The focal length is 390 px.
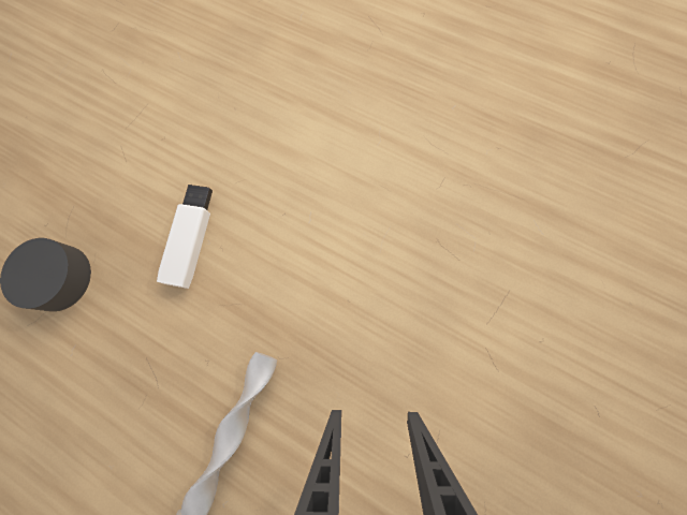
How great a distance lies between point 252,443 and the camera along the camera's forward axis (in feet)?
0.581

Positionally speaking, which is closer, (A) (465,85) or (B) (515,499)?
(B) (515,499)

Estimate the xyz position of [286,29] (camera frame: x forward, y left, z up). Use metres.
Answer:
(0.228, 0.034, 0.133)

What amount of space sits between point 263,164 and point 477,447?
17.1 centimetres

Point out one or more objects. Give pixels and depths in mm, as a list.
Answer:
- plug (186,238): 193 mm
- cap (45,275): 189 mm

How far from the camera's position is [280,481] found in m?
0.172

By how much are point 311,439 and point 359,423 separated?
0.88 inches

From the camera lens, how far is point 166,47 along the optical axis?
0.764 ft

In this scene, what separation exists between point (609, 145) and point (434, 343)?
0.432 feet

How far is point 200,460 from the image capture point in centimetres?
17.7

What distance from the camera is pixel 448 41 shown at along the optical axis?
0.708ft

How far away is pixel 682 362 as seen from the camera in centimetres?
16.8

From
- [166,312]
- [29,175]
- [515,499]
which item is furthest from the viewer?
[29,175]

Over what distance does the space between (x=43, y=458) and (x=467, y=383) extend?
0.201 metres

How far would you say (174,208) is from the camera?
0.208 meters

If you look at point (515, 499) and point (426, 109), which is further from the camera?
point (426, 109)

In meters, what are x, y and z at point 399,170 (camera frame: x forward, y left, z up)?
(0.201, -0.029, 0.045)

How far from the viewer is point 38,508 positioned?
0.179 metres
